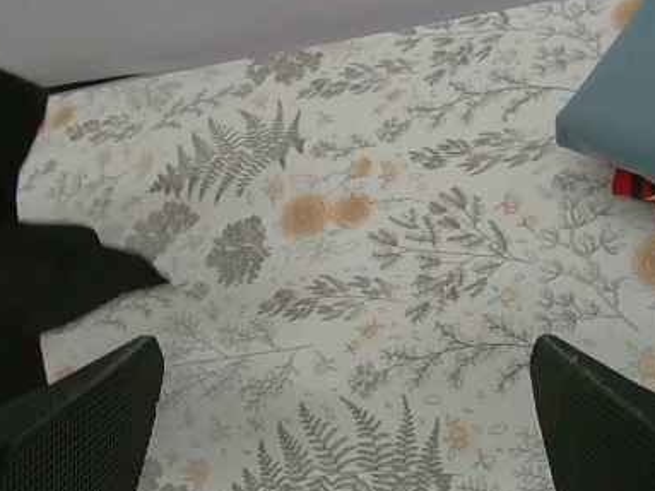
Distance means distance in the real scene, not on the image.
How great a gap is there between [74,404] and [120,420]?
20mm

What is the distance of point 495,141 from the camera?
0.485 m

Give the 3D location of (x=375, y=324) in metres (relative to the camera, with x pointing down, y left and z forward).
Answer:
(0.054, -0.033, 0.456)

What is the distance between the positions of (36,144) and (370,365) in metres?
0.477

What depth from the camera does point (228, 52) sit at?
66.5 cm

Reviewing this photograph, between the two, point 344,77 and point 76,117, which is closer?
point 344,77

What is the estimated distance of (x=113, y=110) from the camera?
27.47 inches

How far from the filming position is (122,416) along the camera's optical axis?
0.410 ft

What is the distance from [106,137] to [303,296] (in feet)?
1.024

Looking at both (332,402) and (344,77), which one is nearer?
(332,402)

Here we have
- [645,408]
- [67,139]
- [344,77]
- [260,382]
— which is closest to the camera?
[645,408]

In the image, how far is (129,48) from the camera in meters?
0.701

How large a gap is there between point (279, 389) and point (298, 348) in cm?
3.1

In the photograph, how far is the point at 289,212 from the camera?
0.534 meters

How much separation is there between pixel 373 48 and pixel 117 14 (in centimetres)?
26.3

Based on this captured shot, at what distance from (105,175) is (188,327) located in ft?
0.700

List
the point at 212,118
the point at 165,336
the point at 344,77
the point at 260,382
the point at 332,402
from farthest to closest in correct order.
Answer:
the point at 212,118
the point at 344,77
the point at 165,336
the point at 260,382
the point at 332,402

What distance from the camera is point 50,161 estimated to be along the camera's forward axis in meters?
0.701

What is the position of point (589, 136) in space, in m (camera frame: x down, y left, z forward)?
(-0.061, -0.146, 0.371)

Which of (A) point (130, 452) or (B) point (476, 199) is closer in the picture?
(A) point (130, 452)

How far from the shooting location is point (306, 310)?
484 millimetres

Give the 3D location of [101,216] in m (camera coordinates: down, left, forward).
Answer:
(-0.026, 0.208, 0.627)

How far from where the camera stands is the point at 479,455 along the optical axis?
1.267 feet
